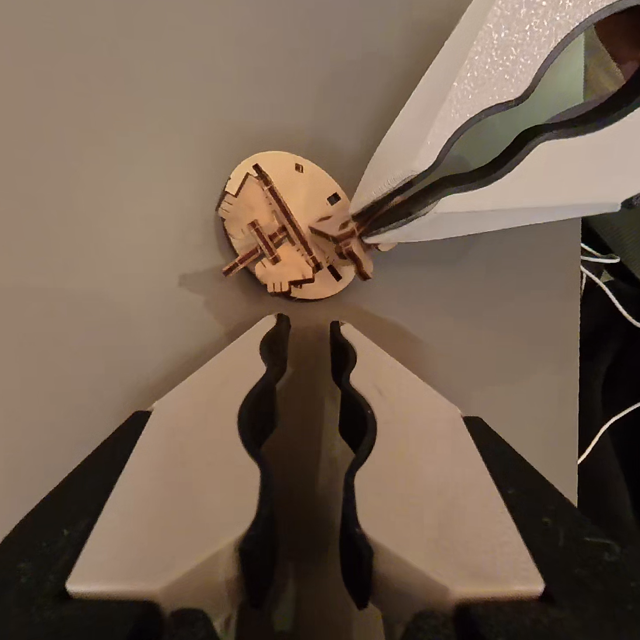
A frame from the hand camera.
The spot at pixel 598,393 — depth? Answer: 247mm
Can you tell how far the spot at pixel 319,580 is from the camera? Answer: 134mm
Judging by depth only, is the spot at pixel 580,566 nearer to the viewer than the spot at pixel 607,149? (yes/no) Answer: yes
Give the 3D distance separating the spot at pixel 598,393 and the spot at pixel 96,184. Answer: 250mm
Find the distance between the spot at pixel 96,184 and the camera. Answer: 138mm
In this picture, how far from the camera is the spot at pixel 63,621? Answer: 56mm
